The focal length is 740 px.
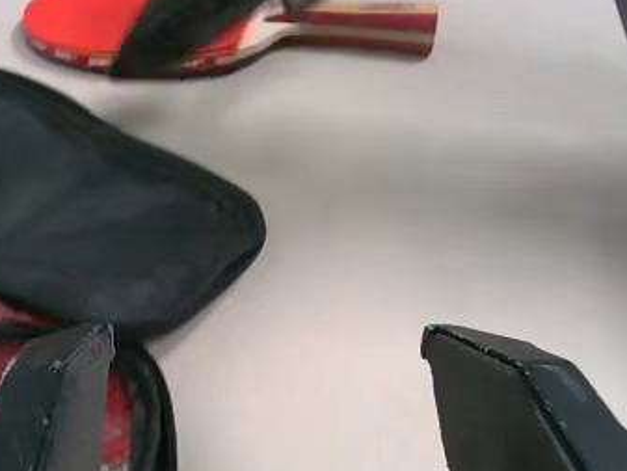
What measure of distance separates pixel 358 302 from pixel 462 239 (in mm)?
60

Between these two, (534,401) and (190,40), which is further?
(190,40)

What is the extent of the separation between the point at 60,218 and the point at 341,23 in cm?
22.4

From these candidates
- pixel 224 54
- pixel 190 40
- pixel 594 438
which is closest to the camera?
pixel 594 438

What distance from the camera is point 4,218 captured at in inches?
11.04

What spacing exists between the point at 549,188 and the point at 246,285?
150 millimetres

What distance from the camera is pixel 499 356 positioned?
8.7cm

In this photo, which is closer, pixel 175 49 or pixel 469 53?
pixel 175 49

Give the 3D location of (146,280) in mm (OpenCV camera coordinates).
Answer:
(-60, 16, 259)

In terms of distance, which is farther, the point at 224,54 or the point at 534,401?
the point at 224,54

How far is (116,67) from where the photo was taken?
31.4 centimetres

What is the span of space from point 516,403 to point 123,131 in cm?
30.4

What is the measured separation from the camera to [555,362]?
0.08m

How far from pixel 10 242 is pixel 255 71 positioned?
0.623 feet

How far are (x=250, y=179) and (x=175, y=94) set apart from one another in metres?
0.09

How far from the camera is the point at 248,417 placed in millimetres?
224

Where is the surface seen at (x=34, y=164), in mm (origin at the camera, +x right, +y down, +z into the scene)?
(-124, -32, 315)

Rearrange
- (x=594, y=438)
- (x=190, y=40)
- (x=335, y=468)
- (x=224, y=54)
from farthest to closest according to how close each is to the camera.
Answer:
(x=224, y=54) → (x=190, y=40) → (x=335, y=468) → (x=594, y=438)

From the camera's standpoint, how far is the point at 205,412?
0.23 meters

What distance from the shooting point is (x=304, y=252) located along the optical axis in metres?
0.29

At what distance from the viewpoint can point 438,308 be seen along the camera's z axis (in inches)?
10.74

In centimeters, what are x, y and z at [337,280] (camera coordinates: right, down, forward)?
(0.8, 1.7, 28.0)

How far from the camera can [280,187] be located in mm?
325
